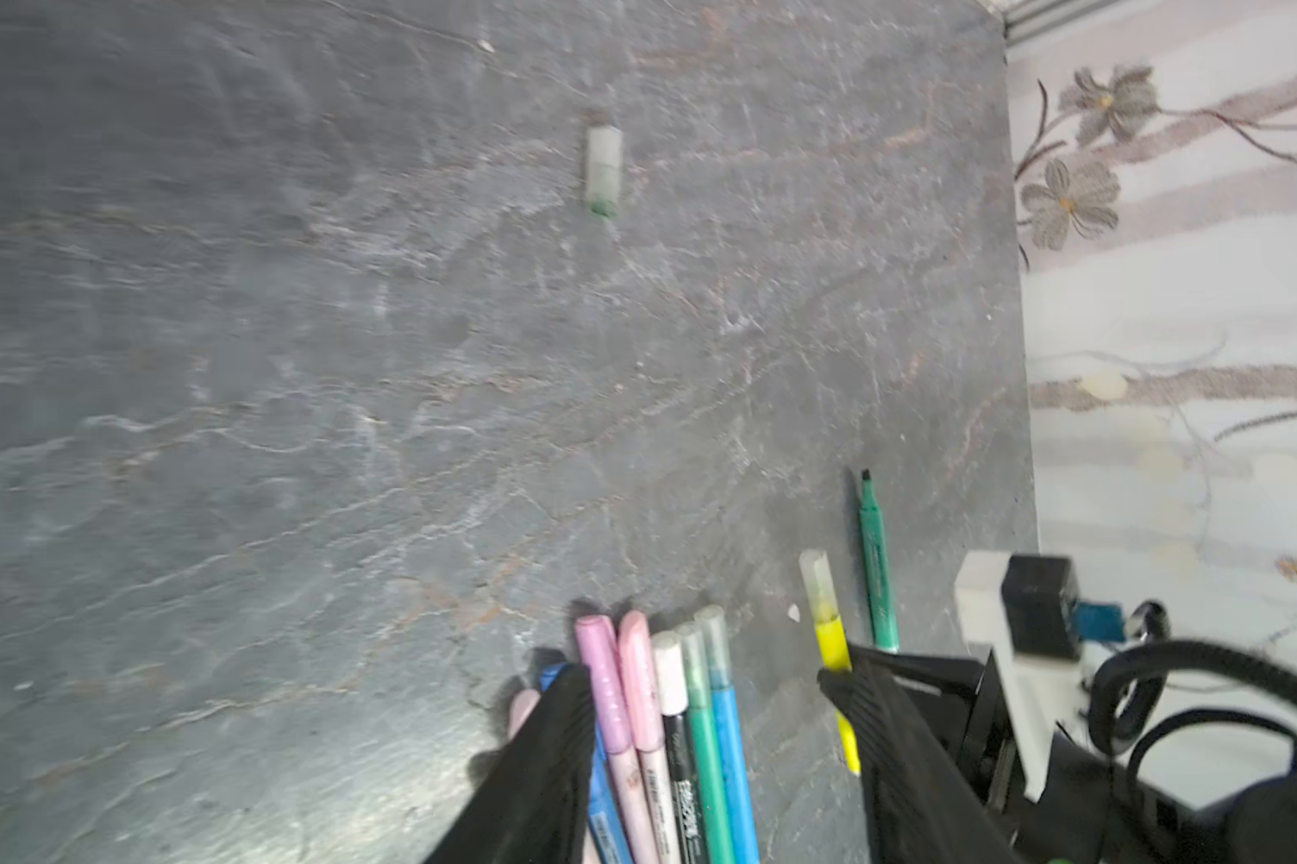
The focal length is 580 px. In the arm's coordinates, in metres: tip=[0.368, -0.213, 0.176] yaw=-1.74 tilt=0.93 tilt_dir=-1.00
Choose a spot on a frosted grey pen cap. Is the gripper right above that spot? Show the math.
Frosted grey pen cap: at (711, 616)
Going straight down, the gripper lands at: (402, 549)
Offset right in the picture ~ 0.143 m
Offset up in the picture ~ -0.050 m
Picture right, in the arm's axes = (cos(yaw), sin(yaw)) = (cos(-1.74), sin(-1.74)) = (-0.168, -0.986)
Picture up, in the arm's axes = (-sin(yaw), cos(yaw)) = (0.986, -0.168)
Move = offset right * picture right + offset up * picture up = 0.143 * (-0.168, -0.986) + (-0.050) * (0.986, -0.168) = (-0.073, -0.133) m
Goal = tip + move = (0.368, -0.213) + (-0.073, -0.133) = (0.295, -0.346) m
Distance to move = sqrt((-0.073)**2 + (-0.133)**2) = 0.152 m
Lined up (within 0.02 m)? 0.152 >= 0.02, so no
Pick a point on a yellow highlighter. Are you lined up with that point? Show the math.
Yellow highlighter: at (815, 562)
Going straight down, the gripper lands at: (402, 549)
Offset right in the picture ~ 0.226 m
Offset up in the picture ~ -0.036 m
Picture right, in the arm's axes = (cos(yaw), sin(yaw)) = (cos(-1.74), sin(-1.74)) = (-0.168, -0.986)
Picture up, in the arm's axes = (-sin(yaw), cos(yaw)) = (0.986, -0.168)
Move = offset right * picture right + offset up * picture up = 0.226 * (-0.168, -0.986) + (-0.036) * (0.986, -0.168) = (-0.073, -0.217) m
Goal = tip + move = (0.368, -0.213) + (-0.073, -0.217) = (0.295, -0.430) m
Distance to move = sqrt((-0.073)**2 + (-0.217)**2) = 0.229 m
Lined up (within 0.02 m)? 0.229 >= 0.02, so no
